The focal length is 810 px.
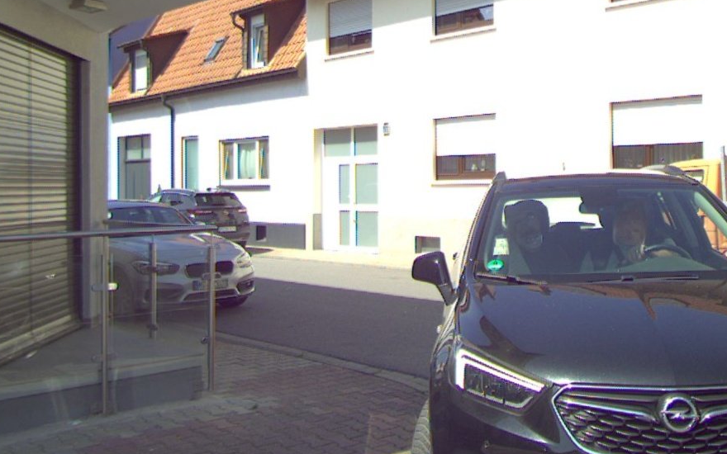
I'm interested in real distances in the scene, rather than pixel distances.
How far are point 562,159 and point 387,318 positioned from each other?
23.0ft

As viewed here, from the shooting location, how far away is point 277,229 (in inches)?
850

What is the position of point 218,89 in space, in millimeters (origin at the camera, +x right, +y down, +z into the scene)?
(-4194, -3845, 23573)

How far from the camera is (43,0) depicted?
621cm

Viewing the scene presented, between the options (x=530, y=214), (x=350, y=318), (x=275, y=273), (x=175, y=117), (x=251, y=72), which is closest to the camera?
(x=530, y=214)

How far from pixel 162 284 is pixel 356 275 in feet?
13.8

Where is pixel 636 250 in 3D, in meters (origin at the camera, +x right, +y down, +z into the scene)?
(1.47, 0.12, 4.35)

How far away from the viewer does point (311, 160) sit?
20687 mm

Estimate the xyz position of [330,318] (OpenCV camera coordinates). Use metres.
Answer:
(-0.38, 1.01, 9.57)

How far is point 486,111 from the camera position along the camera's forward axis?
1640cm

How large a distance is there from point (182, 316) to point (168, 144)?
649 inches

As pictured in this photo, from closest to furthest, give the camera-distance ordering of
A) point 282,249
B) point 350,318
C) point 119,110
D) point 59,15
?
point 59,15 < point 350,318 < point 282,249 < point 119,110

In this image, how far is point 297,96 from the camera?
20.8 metres

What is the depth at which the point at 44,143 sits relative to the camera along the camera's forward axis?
670 cm

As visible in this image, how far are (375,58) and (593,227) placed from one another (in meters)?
13.2

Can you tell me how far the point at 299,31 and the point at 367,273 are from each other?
30.3ft

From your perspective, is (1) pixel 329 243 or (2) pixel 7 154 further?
(1) pixel 329 243

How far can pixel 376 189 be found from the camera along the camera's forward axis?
1874 centimetres

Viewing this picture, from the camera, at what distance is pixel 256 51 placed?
74.3 feet

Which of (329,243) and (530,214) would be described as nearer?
(530,214)

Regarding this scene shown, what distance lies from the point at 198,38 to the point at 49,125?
65.1 ft

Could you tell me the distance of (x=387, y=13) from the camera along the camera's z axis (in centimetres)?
1826
